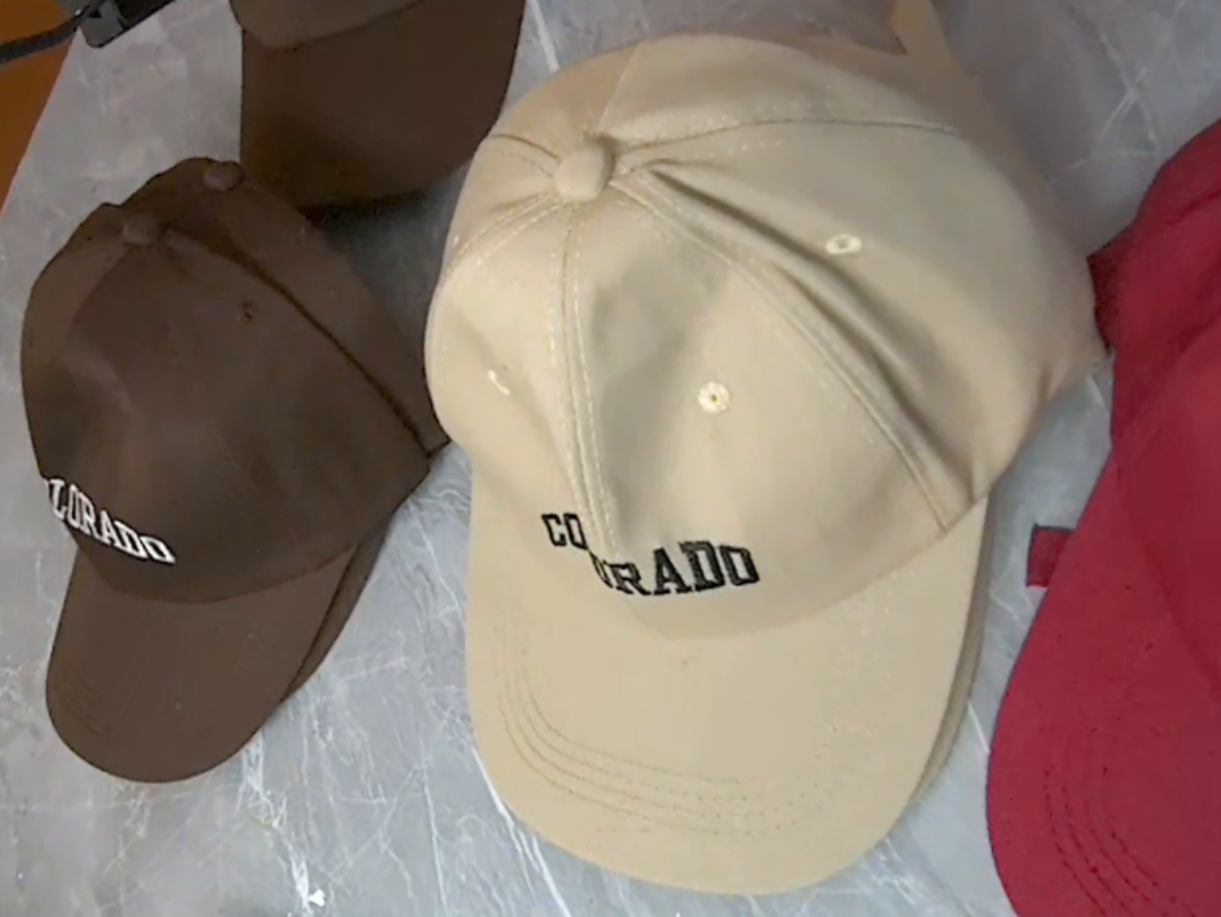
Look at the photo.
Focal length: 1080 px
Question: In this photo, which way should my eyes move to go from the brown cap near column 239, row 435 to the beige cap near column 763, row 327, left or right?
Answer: Right

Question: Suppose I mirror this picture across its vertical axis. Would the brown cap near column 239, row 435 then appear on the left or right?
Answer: Right

